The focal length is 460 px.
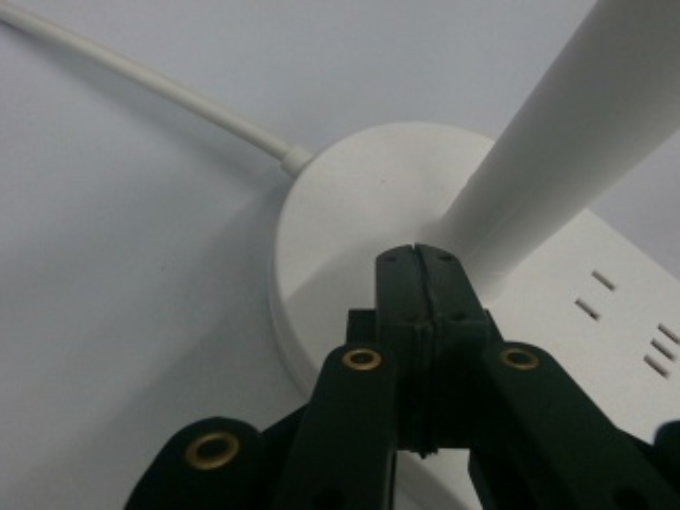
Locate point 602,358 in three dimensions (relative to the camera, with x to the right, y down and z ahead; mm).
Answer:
(71, 28, 121)

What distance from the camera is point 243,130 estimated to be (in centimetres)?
15.2

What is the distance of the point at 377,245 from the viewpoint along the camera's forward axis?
0.124 m

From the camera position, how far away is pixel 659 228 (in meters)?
0.189

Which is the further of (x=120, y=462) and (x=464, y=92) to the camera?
(x=464, y=92)

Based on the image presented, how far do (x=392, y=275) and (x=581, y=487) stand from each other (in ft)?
0.163

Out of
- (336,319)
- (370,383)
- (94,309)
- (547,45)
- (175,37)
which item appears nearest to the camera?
(370,383)

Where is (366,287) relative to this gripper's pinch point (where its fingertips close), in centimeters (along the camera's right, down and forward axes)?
(-1.0, 0.1, 0.5)

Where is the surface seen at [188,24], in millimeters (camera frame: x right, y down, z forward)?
(-61, -93, 189)

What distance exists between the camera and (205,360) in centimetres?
13.2

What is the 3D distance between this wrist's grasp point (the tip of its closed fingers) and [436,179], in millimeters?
41

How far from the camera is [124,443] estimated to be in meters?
0.120

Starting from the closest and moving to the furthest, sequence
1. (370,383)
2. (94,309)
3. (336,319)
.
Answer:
1. (370,383)
2. (336,319)
3. (94,309)

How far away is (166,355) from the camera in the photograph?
0.430 ft

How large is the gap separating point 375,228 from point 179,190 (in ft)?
0.229

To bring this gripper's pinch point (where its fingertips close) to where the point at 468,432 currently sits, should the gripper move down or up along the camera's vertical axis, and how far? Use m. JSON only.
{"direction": "down", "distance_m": 0.022}

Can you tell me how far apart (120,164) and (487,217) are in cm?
12.4

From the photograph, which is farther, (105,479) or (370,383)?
(105,479)

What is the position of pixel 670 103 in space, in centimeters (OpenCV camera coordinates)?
(4.6, -2.1, 6.1)

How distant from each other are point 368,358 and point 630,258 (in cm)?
11.0

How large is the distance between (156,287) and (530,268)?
0.109 m

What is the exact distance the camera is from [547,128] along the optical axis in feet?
0.246

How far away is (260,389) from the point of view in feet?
0.431

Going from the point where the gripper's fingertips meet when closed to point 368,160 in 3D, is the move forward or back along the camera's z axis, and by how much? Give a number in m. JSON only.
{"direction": "forward", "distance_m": 0.024}

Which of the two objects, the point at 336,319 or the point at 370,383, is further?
the point at 336,319

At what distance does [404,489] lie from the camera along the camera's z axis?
0.094 m
